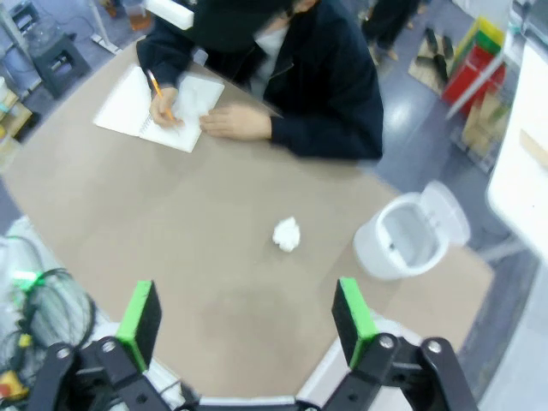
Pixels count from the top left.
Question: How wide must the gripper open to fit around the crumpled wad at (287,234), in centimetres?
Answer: about 5.5 centimetres

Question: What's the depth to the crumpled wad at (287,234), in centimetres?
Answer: about 60.1 centimetres

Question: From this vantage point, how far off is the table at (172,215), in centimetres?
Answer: about 62.8 centimetres

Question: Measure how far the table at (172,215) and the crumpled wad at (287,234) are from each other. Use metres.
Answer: about 0.241 metres

